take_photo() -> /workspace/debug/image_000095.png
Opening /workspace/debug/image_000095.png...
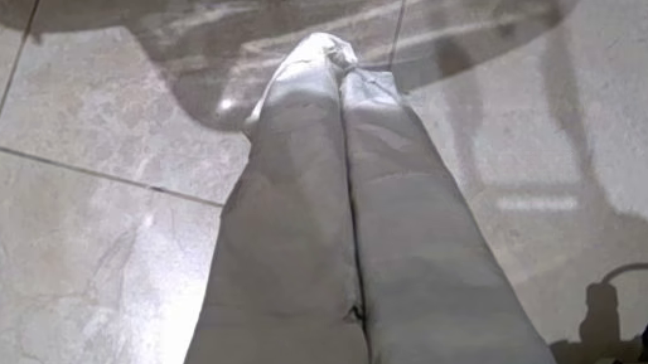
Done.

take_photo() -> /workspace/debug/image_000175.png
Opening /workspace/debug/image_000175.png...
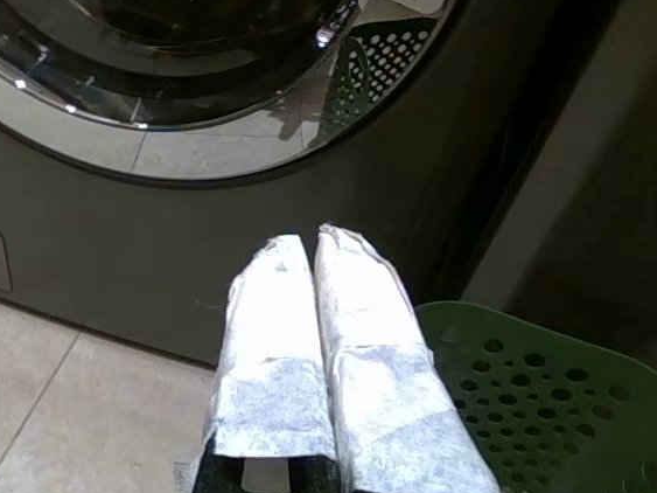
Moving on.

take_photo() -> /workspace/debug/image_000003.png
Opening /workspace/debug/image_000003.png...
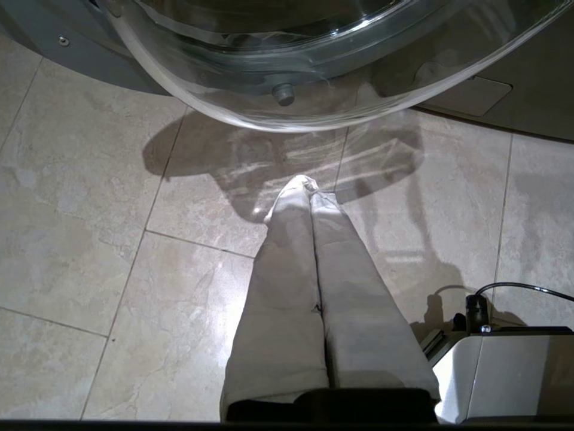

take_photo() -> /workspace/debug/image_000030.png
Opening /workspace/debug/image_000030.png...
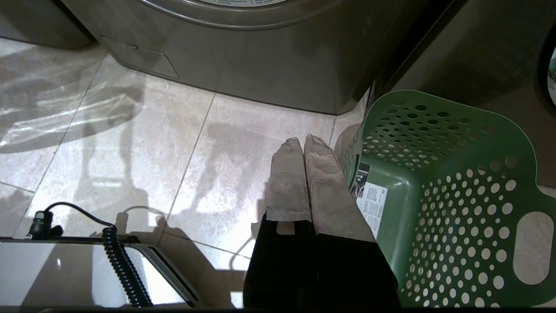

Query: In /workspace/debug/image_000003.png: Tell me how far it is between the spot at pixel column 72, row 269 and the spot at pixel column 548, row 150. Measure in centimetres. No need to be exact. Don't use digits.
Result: One hundred two centimetres
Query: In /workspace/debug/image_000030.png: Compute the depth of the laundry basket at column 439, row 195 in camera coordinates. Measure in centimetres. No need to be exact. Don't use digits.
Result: Sixty-three centimetres
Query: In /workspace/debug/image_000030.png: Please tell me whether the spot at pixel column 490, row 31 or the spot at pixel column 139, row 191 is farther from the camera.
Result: The spot at pixel column 139, row 191
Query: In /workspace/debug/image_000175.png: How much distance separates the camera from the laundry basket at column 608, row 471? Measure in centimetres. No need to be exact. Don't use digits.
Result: Seventy-three centimetres
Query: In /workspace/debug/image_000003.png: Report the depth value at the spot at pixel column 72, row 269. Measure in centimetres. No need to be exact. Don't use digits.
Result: Seventy-six centimetres
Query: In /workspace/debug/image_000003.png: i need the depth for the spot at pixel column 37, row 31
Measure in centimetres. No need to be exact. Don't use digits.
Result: Thirty centimetres
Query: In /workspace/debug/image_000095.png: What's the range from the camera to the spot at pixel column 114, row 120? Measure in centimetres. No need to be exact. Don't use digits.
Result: Seventy-eight centimetres
